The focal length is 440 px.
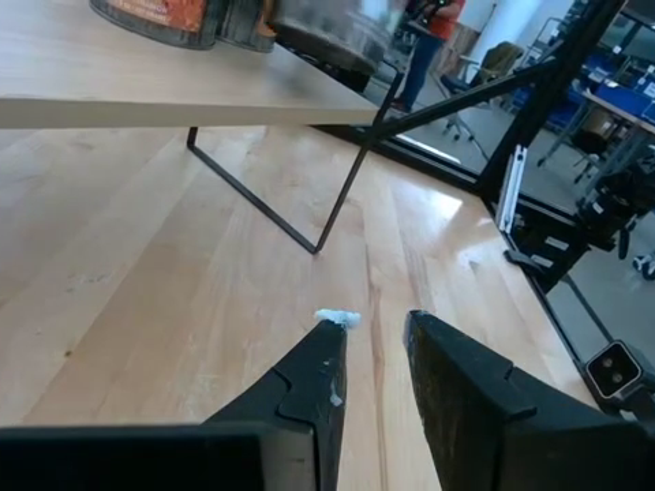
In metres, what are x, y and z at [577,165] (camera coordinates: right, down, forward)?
(2.666, -0.850, 4.649)

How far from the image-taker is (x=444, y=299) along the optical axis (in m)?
0.447

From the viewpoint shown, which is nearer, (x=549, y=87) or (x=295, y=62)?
(x=295, y=62)

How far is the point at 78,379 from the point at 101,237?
0.128m

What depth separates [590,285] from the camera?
297.9cm

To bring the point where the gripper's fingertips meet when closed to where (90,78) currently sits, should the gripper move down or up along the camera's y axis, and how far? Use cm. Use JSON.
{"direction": "up", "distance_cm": 9.1}

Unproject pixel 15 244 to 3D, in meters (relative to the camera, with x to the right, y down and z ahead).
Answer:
(-0.207, 0.000, 0.293)

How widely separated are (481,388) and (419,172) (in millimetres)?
716

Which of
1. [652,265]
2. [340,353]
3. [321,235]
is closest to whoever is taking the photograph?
[340,353]

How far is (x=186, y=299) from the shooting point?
311 mm

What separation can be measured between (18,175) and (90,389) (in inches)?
8.39

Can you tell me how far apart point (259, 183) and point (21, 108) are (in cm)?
34.5

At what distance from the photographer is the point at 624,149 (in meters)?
3.966

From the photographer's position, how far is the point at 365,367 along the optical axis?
324mm

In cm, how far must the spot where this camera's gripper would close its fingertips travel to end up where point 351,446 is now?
18.6

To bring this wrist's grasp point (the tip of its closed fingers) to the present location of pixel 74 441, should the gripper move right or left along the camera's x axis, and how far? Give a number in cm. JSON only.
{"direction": "left", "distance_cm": 3.2}

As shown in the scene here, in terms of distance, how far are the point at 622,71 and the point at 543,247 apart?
188.45 inches

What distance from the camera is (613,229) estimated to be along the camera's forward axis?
2.635ft

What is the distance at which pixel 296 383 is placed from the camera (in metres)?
0.069

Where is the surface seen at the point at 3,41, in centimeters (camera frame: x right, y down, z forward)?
(-13.3, -8.4, 18.1)

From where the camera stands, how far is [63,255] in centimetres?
30.2

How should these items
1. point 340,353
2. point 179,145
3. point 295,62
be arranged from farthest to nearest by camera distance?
point 179,145 → point 295,62 → point 340,353

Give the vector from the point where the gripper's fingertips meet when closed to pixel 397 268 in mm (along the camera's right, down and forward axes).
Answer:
(62, 3, 354)

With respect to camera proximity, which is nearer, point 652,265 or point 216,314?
point 216,314

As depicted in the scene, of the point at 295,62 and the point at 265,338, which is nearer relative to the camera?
the point at 265,338

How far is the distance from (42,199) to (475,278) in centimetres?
43.4

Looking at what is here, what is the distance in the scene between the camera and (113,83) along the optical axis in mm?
191
